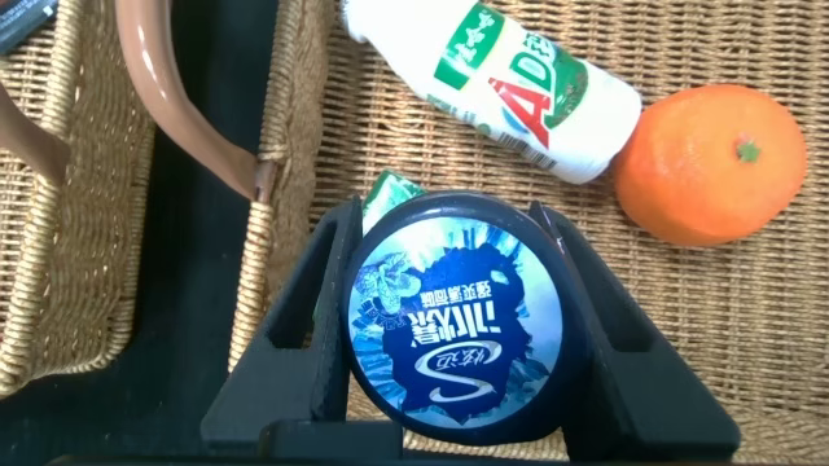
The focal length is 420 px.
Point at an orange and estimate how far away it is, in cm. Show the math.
Position in the image: (709, 163)
Opposite edges: (710, 86), (710, 245)
Size in the image = 245 - 86 = 159 px
True size ≈ 7.1 cm
Distance = focal length · true size / size in the image = 420 · 7.1 / 159 = 18.8 cm
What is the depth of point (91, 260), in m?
0.187
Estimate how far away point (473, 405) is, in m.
0.078
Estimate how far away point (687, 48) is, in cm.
24.0
